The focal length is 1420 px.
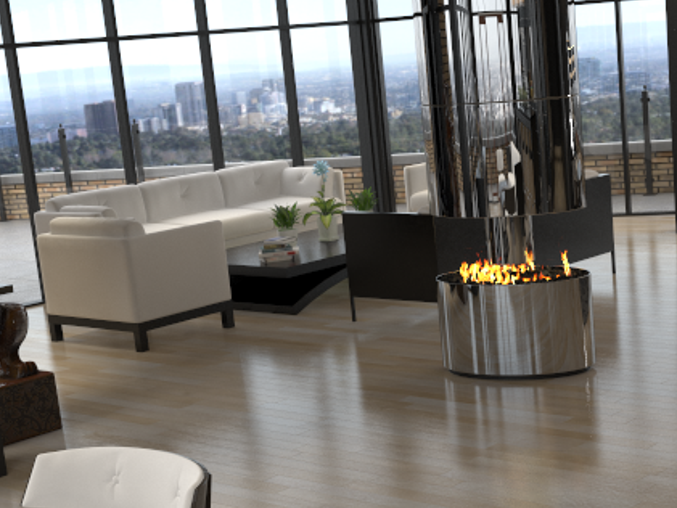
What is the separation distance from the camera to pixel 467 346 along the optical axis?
7.70 m

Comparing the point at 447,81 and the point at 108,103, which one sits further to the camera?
the point at 108,103

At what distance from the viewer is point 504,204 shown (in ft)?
24.4

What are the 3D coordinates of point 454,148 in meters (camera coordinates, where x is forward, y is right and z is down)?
(7.53, 0.61, -0.55)

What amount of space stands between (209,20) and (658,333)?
19.8ft

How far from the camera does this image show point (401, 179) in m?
14.5

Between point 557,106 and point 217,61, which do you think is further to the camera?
point 217,61

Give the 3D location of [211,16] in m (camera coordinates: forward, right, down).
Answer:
(12.94, -1.11, -2.08)

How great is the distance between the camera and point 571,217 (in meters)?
10.1

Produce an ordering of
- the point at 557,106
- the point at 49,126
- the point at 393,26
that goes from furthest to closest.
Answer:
1. the point at 393,26
2. the point at 49,126
3. the point at 557,106

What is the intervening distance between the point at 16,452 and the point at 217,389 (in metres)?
1.31

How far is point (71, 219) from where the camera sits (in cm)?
976

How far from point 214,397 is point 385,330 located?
1.73m

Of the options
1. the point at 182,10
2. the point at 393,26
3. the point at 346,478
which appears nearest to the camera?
the point at 346,478

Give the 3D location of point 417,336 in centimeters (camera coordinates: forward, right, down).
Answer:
(898, 50, 53)

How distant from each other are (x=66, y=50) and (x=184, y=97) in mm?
1241

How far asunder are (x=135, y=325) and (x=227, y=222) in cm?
263

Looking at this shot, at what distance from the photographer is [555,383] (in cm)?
745

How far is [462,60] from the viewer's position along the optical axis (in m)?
7.41

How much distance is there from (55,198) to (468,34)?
5059mm

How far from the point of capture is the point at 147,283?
9.36 metres

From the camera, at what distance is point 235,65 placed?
1316 centimetres

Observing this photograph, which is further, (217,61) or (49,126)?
(217,61)
